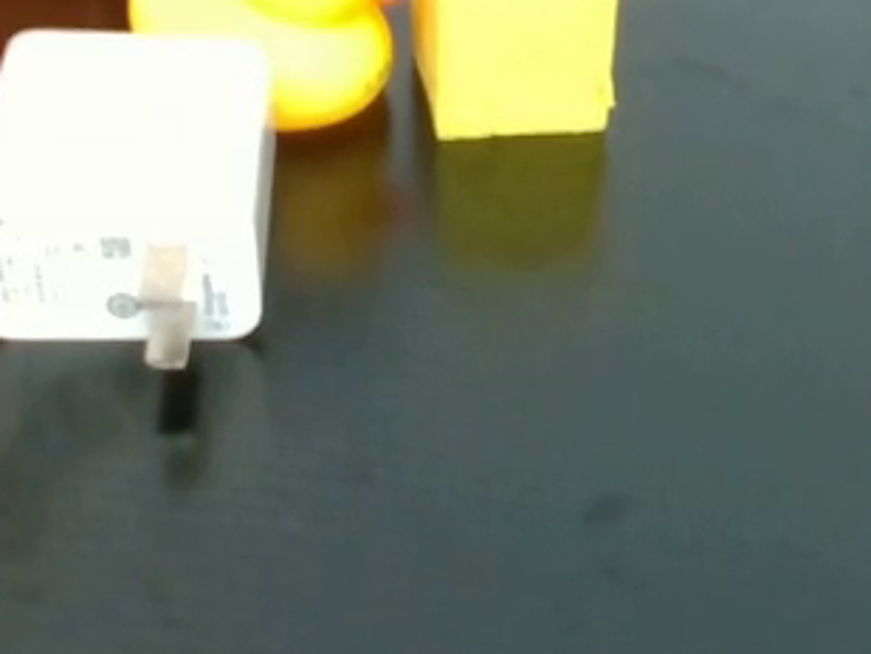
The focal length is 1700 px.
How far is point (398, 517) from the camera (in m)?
0.291
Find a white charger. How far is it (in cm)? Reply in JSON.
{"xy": [108, 221], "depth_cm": 29.3}
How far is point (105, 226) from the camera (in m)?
0.294
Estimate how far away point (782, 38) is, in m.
0.421
